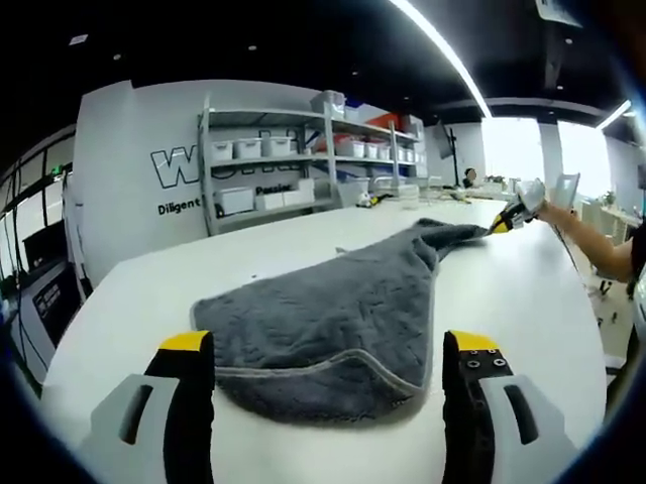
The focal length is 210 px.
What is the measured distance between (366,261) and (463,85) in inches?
180.46

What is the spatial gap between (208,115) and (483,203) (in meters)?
2.496

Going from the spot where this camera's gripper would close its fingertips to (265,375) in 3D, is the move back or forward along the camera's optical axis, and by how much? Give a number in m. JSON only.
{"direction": "forward", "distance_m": 0.040}

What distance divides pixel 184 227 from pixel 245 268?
2.241 meters

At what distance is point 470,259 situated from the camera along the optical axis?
384 millimetres

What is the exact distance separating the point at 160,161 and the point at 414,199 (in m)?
2.584

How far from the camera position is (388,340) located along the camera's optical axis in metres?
0.202

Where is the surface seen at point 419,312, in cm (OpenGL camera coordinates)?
(11.5, -8.8, -24.1)

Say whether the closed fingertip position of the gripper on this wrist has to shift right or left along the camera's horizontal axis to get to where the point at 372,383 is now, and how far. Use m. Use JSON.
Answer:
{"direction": "right", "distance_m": 0.039}

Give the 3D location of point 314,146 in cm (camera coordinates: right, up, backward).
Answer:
(-20.3, 150.0, -314.9)

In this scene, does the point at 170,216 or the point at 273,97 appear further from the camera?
the point at 273,97

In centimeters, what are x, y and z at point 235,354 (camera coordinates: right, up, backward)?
(-9.7, -12.0, -19.0)

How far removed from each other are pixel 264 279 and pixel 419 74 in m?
3.974

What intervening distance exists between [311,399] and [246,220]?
8.671ft

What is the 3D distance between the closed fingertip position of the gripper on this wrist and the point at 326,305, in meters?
0.161

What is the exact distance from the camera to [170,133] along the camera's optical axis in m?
1.778

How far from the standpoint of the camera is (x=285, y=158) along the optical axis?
220.6cm

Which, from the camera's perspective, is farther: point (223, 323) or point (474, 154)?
point (474, 154)

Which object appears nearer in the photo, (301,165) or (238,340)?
(238,340)

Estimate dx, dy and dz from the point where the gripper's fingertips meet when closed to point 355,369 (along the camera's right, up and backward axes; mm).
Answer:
(27, -61, -38)

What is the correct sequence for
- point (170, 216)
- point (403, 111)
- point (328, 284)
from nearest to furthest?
point (328, 284) < point (170, 216) < point (403, 111)

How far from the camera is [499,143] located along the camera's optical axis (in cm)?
368.4

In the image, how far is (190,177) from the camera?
2.075m

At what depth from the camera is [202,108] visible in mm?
1963

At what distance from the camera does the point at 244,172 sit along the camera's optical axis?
8.278 ft

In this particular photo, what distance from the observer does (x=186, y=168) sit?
2.018m

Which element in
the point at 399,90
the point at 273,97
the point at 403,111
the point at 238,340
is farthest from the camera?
the point at 403,111
